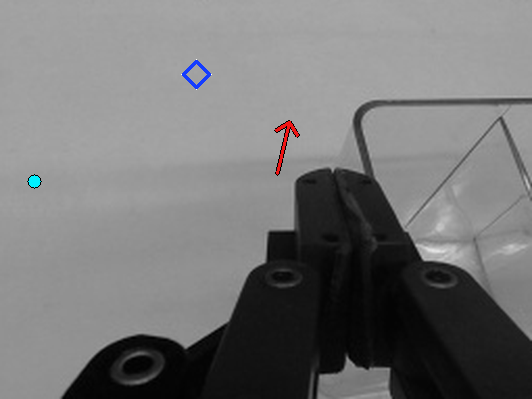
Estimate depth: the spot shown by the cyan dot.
203 millimeters
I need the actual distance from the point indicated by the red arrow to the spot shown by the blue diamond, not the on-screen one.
54 millimeters
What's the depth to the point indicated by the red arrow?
228 millimeters
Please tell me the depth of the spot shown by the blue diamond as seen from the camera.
237 millimeters
